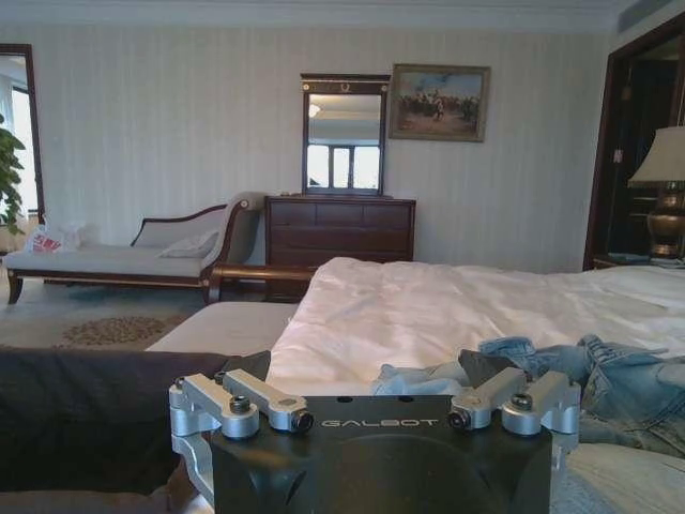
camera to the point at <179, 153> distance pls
In this image, the depth of the point at <179, 153> is roughly 368.3 cm.
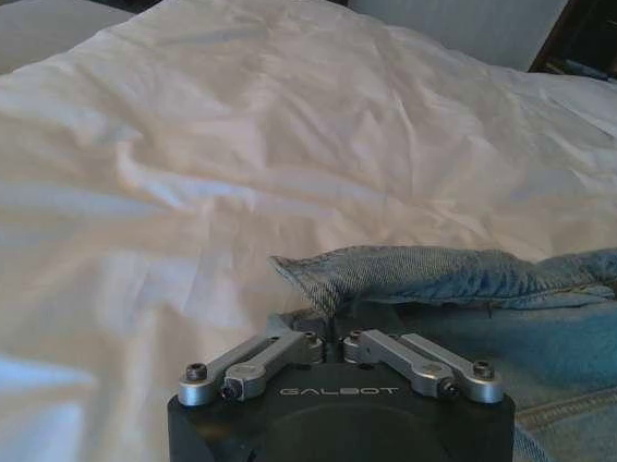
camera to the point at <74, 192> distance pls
In this image, the depth of the point at <74, 192> is roughly 29.9 cm.
